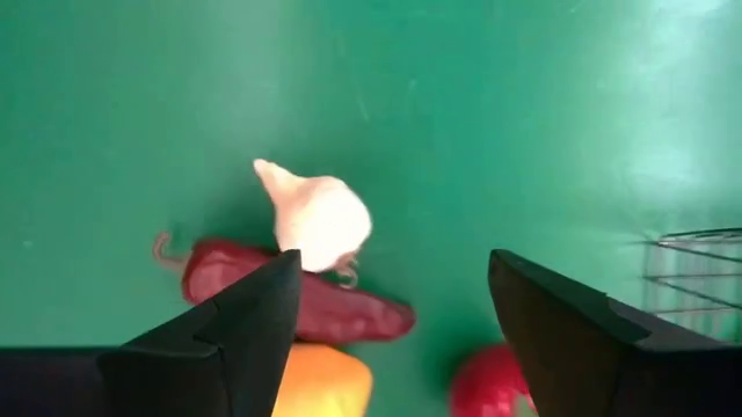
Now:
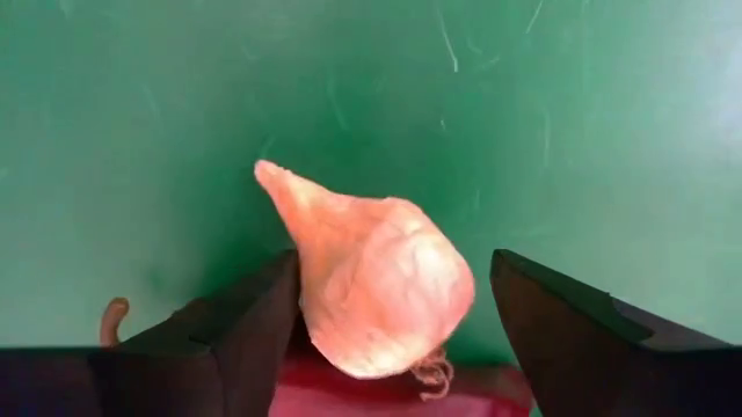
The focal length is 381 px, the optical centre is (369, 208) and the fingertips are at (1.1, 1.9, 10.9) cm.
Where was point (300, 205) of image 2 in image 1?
[278, 183]
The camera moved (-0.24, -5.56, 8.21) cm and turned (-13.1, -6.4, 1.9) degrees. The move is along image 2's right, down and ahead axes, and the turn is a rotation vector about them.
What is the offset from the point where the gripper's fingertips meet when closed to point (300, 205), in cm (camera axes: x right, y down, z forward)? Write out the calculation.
Match in image 1: (278, 183)
Lens distortion: small
Without the rotation = (278, 183) rotated by (13.1, 6.4, -1.9) degrees = (317, 96)
Disparity in y = 96 - 205 = -109 px
Pixels from centre = 96 - 208 = -112 px
Depth = (focal length * move down - pixels from centre * move ahead) / disparity = (381 * (-5.56) - (-112) * 8.21) / (-109) = (-2118.36 - (-919.52)) / (-109) = -1198.84 / (-109) = 11.0 cm
Right of the camera = (x - centre x) * depth / focal length = (300 - 369) * 11.0 / 381 = -2.0 cm
Down from the camera = (y - centre y) * depth / focal length = (205 - 208) * 11.0 / 381 = -0.1 cm
Offset = (right, down, depth) - fingertips = (-2.0, -0.1, 11.0) - (1.1, 1.9, 10.9) = (-3.1, -2.0, 0.1) cm
Between the fingers? maybe
